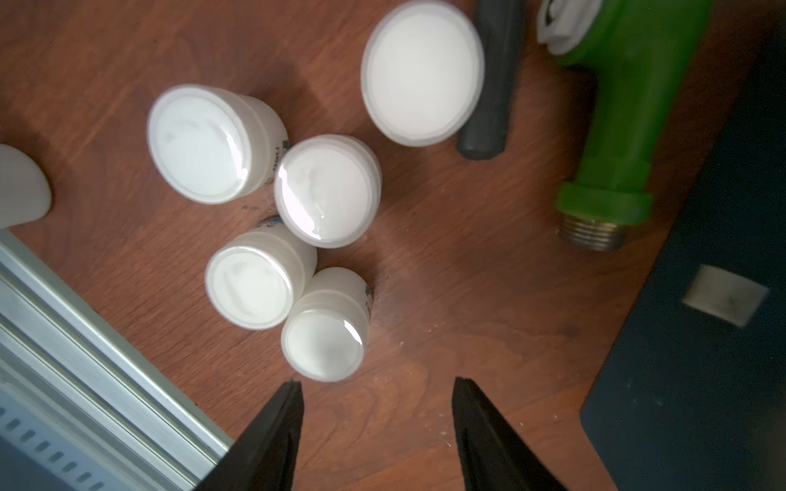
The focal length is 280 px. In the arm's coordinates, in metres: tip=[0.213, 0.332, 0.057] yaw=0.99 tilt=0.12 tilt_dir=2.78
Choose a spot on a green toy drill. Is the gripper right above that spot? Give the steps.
Green toy drill: pixel (634, 39)
Going straight down, the gripper lands at: (387, 316)
Gap right in the image: about 0.072 m
Gap up in the image: about 0.105 m
Image right, in the arm's axes = (cos(yaw), sin(yaw)) = (cos(0.99), sin(0.99)) = (0.549, 0.836)
Image up, in the arm's axes = (-sin(yaw), cos(yaw)) = (-0.836, 0.549)
Move = gap right * image right + gap up * image up = 0.072 * (0.549, 0.836) + 0.105 * (-0.836, 0.549) = (-0.048, 0.118) m
Target = tip + move = (0.213, 0.332) + (-0.048, 0.118) = (0.165, 0.450) m
Length of the move = sqrt((-0.048)^2 + 0.118^2) = 0.127 m
Lined up (within 0.02 m)? 0.127 >= 0.02, so no
